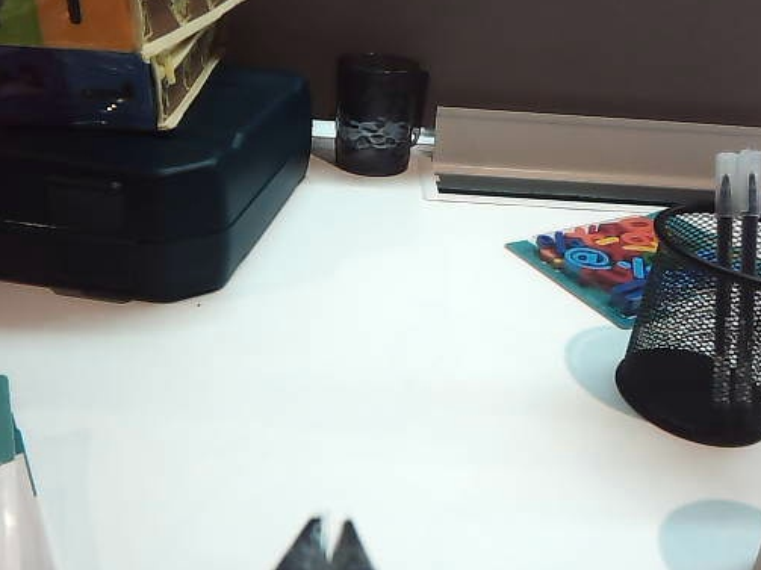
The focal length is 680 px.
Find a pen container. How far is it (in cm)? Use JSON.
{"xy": [731, 324], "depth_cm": 32.9}
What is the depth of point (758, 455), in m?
0.347
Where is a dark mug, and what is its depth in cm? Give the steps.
Pixel: (378, 114)
Edges: (379, 176), (383, 55)
Apparent size = sqrt((383 - 379)^2 + (176 - 55)^2) = 121 px
Actual size: about 11.3 cm
Depth = focal length * actual size / apparent size = 680 * 11.3 / 121 = 63.5 cm
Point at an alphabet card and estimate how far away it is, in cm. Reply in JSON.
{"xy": [593, 254], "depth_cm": 51.0}
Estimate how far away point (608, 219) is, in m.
0.599
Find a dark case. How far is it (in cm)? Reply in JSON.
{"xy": [96, 195], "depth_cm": 39.4}
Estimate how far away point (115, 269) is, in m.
0.416
